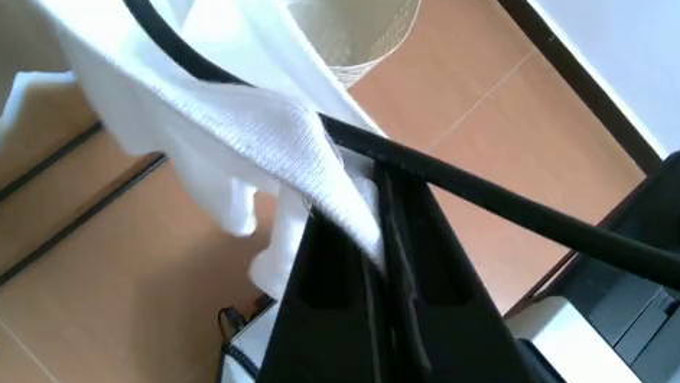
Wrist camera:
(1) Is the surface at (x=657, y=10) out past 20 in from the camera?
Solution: yes
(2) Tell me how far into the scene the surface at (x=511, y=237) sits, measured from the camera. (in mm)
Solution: Somewhere near 1336 mm.
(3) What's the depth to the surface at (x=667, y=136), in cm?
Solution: 132.8 cm, roughly.
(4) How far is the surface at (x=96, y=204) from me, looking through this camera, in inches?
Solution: The surface at (x=96, y=204) sits about 44.9 in away.
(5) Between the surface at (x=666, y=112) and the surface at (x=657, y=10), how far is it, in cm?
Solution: About 29.4 cm.
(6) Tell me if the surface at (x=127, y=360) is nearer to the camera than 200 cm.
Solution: yes
